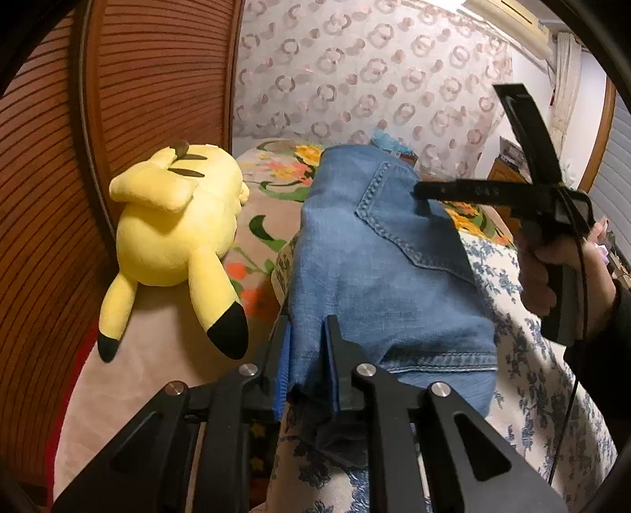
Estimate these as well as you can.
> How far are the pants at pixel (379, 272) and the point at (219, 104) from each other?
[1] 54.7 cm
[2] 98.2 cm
2
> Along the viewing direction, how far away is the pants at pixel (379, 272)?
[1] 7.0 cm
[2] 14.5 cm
2
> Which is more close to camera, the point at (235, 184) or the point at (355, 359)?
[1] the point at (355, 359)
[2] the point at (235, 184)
1
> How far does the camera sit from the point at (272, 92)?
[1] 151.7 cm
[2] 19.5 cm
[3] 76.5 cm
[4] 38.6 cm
1
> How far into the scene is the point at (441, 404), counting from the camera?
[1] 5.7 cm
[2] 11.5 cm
1
